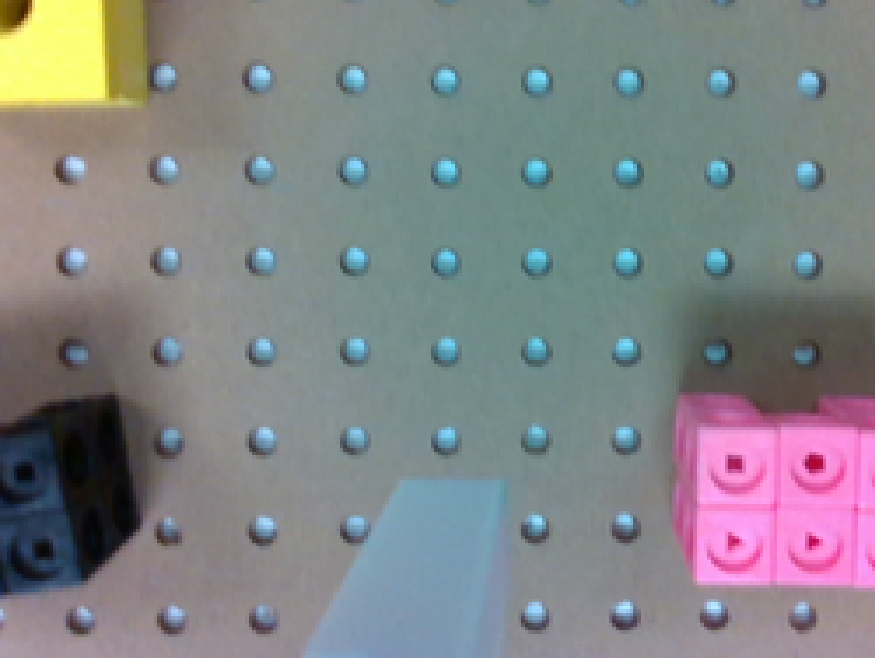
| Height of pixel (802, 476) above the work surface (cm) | 3.9 |
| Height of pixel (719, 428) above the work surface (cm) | 3.9 |
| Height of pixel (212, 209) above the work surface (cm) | 0.0 |
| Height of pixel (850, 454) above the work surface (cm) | 3.9 |
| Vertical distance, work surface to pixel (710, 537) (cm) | 3.9 |
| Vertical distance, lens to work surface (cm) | 29.8 |
